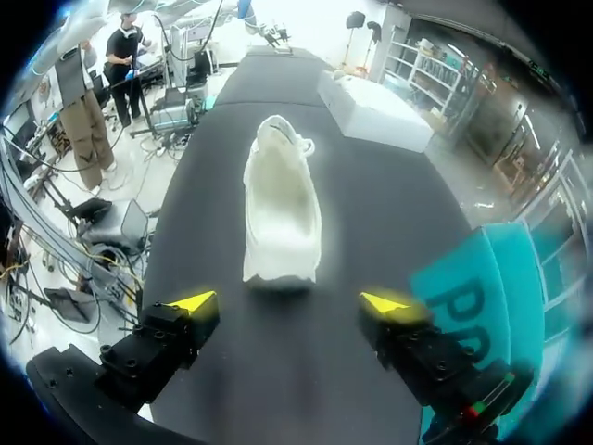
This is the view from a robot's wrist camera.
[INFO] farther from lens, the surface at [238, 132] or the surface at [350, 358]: The surface at [238, 132]
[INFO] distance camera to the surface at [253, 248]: 19.0 cm
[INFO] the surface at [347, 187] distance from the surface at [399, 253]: 15.5 cm
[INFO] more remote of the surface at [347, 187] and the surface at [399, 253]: The surface at [347, 187]
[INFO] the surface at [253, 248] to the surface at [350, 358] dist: 18.7 cm
